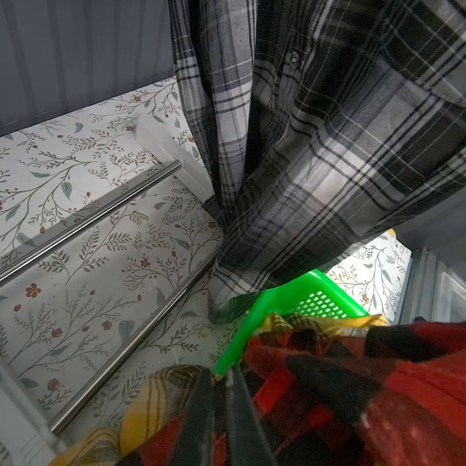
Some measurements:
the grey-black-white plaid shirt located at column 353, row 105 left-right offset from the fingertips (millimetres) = right by 81
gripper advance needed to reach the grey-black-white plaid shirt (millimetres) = 109
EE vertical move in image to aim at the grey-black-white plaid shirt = up
